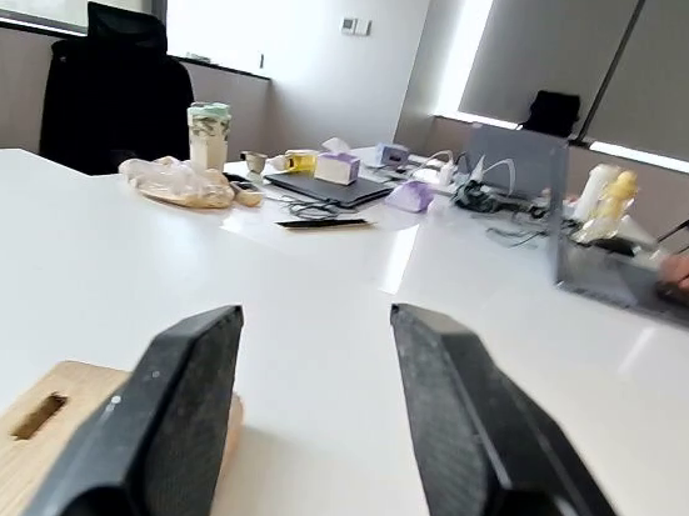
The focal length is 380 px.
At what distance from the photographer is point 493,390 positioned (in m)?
0.062

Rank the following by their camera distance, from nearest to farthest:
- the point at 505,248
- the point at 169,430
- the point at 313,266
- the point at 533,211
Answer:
the point at 169,430 < the point at 313,266 < the point at 505,248 < the point at 533,211

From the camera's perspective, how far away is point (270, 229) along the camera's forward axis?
60.8 centimetres

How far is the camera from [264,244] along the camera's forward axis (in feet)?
1.807

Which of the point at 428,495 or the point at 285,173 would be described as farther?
the point at 285,173

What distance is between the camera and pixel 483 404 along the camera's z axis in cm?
6.0

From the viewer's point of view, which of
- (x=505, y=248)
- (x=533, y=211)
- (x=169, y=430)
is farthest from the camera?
(x=533, y=211)

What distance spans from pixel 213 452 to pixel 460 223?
798 millimetres

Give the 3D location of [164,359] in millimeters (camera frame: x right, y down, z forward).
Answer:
(-32, 18, 65)

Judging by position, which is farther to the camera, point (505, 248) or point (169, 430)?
point (505, 248)

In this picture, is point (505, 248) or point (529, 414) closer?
point (529, 414)

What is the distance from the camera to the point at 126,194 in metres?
0.640

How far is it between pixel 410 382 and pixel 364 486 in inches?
7.23

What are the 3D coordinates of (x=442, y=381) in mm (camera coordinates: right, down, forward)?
(17, 22, 67)

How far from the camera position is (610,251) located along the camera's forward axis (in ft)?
2.560

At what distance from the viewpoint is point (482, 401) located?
0.060 m

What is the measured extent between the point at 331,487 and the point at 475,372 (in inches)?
7.97

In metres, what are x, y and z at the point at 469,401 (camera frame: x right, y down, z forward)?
(0.020, 0.023, 0.060)

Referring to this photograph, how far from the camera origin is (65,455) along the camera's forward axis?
5.2cm

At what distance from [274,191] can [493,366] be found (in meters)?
0.765

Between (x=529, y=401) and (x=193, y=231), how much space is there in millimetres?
546

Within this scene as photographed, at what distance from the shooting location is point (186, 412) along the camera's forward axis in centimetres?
6.3
